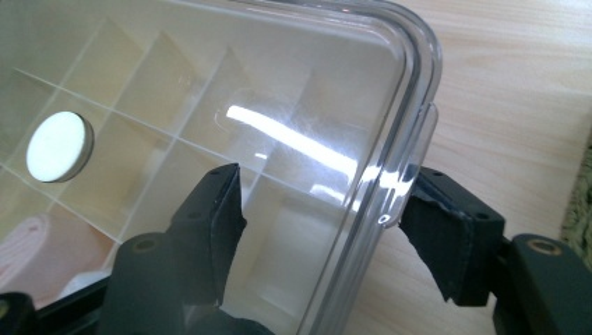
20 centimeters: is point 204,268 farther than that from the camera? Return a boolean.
false

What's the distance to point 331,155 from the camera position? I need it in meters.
0.191 meters

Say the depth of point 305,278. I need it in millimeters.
175 millimeters

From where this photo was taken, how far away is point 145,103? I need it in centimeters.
20.8 centimeters

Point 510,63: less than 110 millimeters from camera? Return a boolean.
false

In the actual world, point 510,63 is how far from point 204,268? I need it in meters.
0.213 meters

